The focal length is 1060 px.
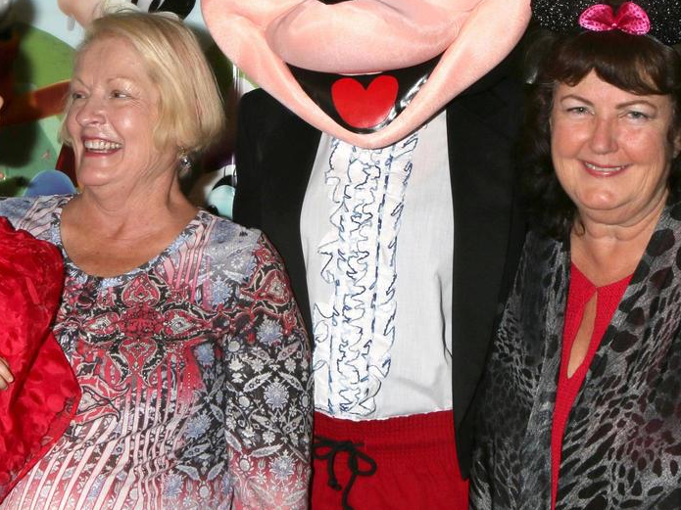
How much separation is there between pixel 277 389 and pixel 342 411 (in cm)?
32

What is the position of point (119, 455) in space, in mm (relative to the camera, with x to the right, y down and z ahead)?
(-314, 284, 1534)

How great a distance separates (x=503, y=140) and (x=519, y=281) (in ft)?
1.01

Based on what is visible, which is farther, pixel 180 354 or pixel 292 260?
pixel 292 260

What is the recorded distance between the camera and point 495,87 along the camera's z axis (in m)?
2.00

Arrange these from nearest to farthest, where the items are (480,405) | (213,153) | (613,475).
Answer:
(613,475) < (480,405) < (213,153)

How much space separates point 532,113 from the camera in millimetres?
1737

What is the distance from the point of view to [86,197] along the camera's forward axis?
1.76m

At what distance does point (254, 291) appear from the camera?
1.62 meters

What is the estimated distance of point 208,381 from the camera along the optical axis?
159 cm

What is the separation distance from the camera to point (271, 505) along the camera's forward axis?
159 centimetres

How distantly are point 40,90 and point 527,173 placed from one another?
1.66 metres

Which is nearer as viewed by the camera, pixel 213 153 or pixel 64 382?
pixel 64 382

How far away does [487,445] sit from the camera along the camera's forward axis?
1749 mm

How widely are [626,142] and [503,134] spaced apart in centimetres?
43

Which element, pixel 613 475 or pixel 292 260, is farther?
pixel 292 260

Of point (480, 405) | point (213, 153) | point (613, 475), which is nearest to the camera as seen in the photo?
point (613, 475)

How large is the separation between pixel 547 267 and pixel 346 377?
16.3 inches

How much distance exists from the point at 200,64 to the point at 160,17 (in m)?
0.11

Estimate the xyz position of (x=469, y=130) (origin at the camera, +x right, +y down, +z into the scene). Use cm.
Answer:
(24, -23, 195)

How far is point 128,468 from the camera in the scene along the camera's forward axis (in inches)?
60.4

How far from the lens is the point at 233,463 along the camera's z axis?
63.3 inches

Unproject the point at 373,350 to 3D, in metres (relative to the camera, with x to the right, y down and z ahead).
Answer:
(0.06, 0.17, 1.88)
